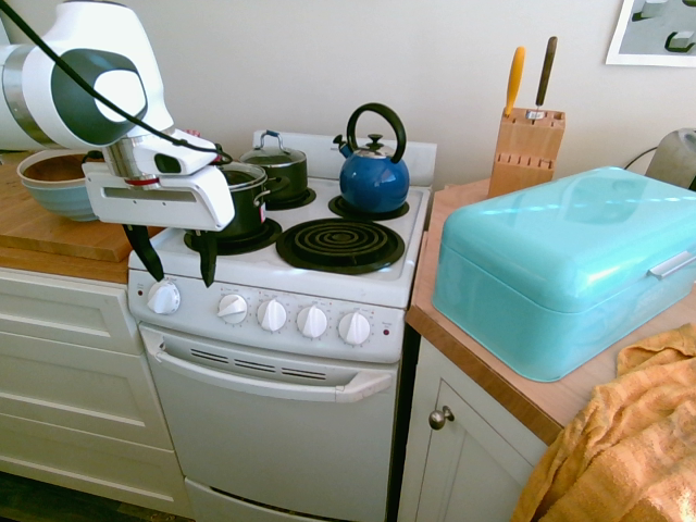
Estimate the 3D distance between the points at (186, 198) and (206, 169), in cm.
4.5
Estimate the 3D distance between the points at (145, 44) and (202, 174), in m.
0.15
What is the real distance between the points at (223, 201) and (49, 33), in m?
0.23
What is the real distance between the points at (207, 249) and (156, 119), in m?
0.17
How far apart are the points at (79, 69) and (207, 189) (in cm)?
17.1
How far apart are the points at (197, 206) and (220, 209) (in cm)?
2.9
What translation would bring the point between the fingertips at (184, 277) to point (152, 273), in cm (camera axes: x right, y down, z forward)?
-4.5, -0.6, -0.3
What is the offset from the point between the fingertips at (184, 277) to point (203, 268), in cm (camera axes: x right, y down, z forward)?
4.1, -1.5, -3.6
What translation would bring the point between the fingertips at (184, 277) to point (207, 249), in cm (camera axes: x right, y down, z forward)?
4.9, -4.0, -4.7
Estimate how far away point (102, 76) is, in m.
0.39
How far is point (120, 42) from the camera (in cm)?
43.3
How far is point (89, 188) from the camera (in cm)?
56.0
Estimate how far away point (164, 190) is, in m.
0.53
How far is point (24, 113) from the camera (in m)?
0.38
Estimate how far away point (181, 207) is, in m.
0.54
